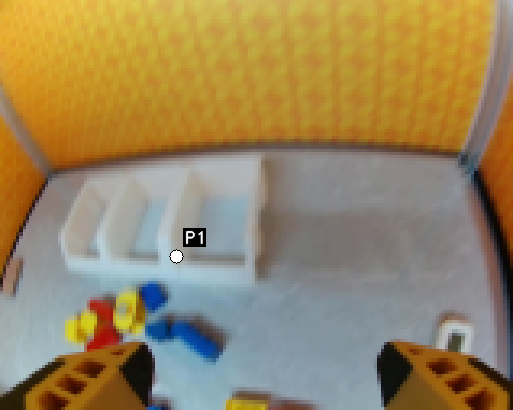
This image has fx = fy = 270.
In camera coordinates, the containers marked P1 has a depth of 36 centimetres.
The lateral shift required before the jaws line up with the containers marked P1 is 11 centimetres to the left.
